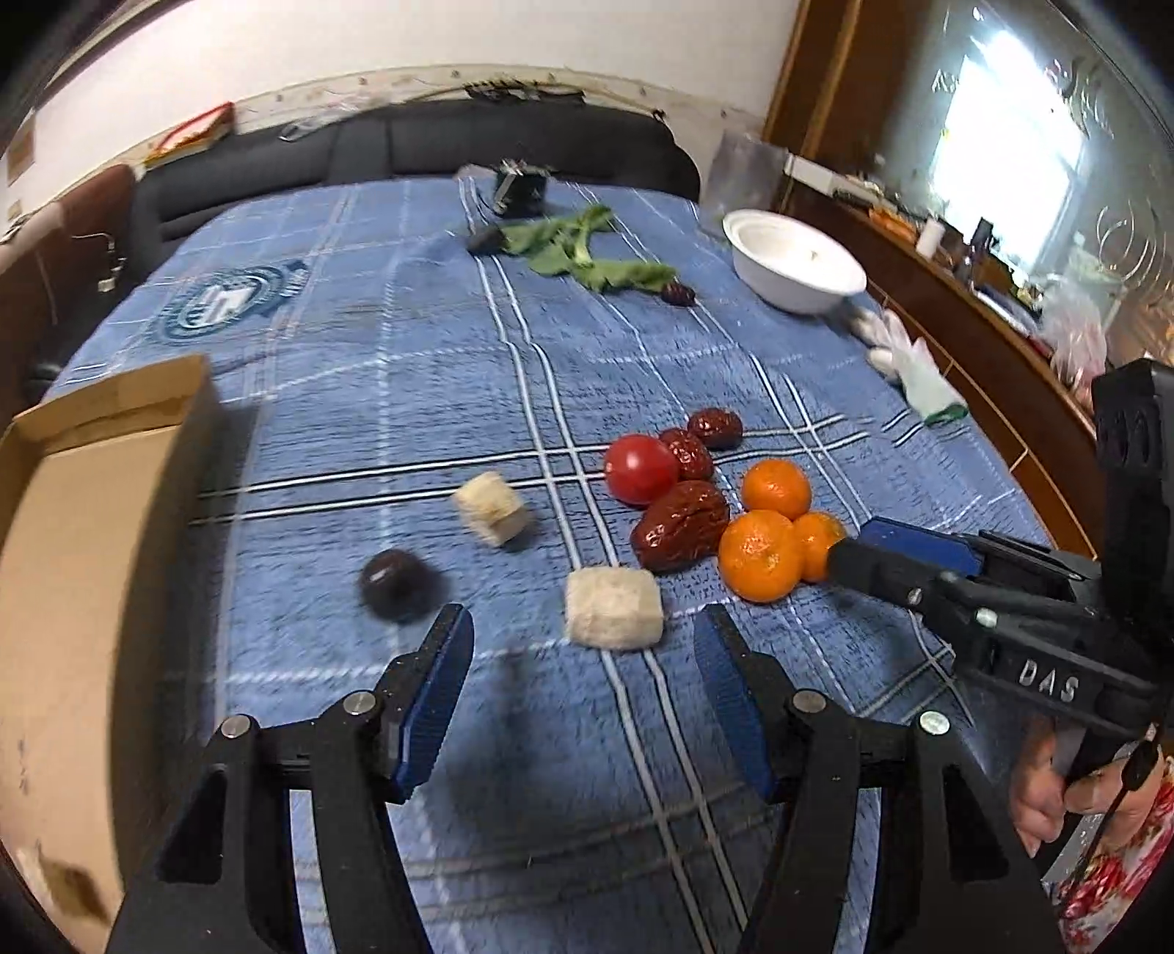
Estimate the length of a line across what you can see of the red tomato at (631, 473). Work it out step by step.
Real span ≈ 3.0 cm
Endpoints: (611, 493), (663, 445)
Span in the image = sqrt((663 - 611)^2 + (493 - 445)^2) = 71 px
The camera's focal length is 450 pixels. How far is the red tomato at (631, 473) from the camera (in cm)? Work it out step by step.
Distance from the camera = focal length * real span / span in the image = 450 * 3.0 / 71 = 19.0 cm
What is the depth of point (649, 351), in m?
0.269
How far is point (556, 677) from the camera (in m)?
0.141
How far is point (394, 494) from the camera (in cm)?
17.6
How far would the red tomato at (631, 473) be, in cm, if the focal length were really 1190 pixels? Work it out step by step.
Distance from the camera = focal length * real span / span in the image = 1190 * 3.0 / 71 = 50.3 cm
